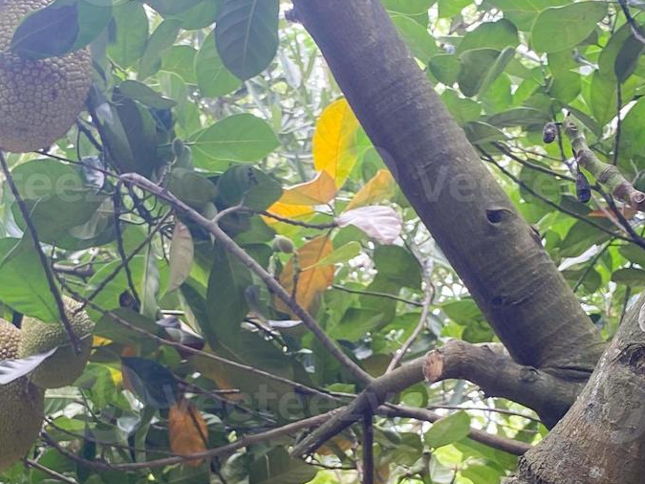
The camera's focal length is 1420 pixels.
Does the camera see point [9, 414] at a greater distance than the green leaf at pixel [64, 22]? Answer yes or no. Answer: yes
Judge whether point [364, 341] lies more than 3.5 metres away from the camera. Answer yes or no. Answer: no
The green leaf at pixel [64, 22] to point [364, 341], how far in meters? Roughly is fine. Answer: 0.9
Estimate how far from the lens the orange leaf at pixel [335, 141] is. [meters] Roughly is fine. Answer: 2.1
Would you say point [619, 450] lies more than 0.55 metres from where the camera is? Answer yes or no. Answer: yes
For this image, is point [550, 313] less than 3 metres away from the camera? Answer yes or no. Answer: yes
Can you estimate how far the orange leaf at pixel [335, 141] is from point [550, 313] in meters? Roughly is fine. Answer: 0.5
